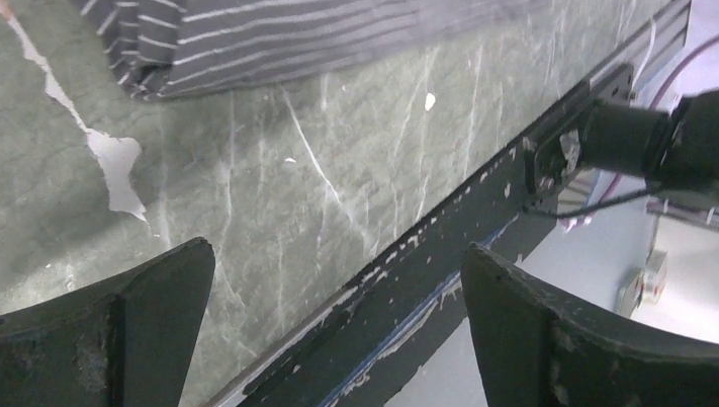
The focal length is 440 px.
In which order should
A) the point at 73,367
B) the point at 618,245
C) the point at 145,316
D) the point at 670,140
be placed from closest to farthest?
the point at 73,367
the point at 145,316
the point at 670,140
the point at 618,245

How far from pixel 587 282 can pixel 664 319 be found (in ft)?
1.551

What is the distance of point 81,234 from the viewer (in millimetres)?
158

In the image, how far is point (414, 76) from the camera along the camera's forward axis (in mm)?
251

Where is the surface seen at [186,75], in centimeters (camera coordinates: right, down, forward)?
(-6.6, -4.9, 16.4)

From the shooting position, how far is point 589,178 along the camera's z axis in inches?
18.82

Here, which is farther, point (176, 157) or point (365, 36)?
point (365, 36)

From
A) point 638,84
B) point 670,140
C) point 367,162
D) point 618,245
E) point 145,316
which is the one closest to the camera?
point 145,316

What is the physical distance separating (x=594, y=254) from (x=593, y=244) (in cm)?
2.3

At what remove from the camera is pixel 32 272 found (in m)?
0.151

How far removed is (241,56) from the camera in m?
0.174

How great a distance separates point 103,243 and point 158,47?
76mm

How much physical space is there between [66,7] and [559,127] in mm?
360

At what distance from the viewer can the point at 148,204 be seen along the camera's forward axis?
17.1cm

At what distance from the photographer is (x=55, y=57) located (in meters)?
0.138

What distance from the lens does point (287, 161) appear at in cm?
21.0

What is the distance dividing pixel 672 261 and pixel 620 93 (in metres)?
0.605

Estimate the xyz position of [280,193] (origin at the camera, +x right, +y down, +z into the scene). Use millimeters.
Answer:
(-38, -5, 212)

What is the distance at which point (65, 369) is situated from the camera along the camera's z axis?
0.073 meters

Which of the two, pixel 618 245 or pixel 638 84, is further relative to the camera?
pixel 618 245

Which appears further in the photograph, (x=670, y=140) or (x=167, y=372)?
(x=670, y=140)

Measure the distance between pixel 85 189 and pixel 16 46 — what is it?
0.165 ft

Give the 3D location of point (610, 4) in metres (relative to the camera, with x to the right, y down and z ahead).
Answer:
(0.230, -0.183, 0.398)
